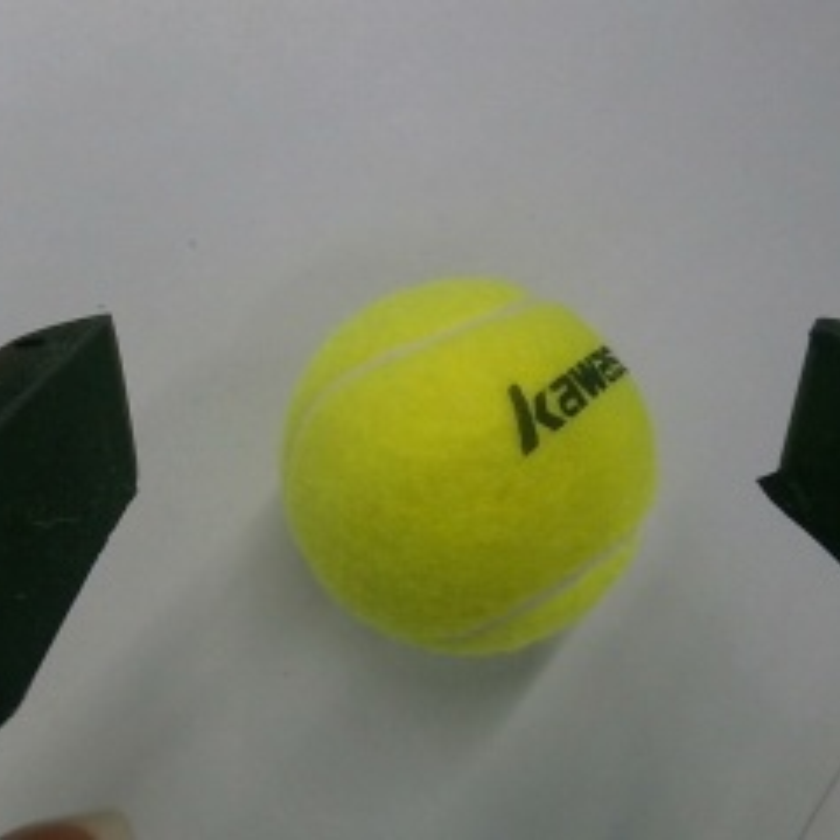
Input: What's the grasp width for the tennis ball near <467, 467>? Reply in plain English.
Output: A gripper closing on the tennis ball near <467, 467> needs an opening of about 6.1 centimeters.
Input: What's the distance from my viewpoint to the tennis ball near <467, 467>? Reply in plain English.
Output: Relative to the camera, the tennis ball near <467, 467> sits at a depth of 10.7 centimeters.
